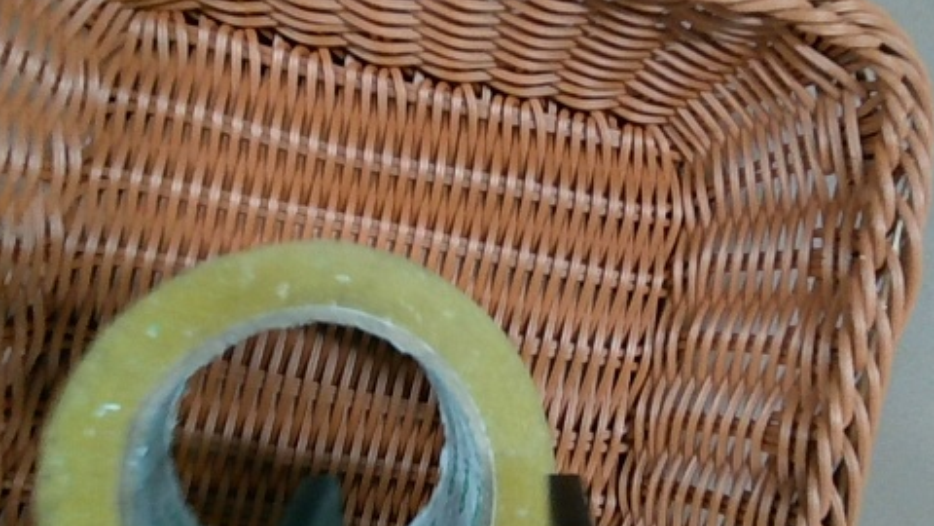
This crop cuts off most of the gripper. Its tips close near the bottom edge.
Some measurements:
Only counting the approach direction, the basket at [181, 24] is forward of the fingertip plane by 59mm.
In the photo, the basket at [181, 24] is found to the left of the gripper.
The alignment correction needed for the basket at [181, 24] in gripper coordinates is 75mm left and 114mm up.
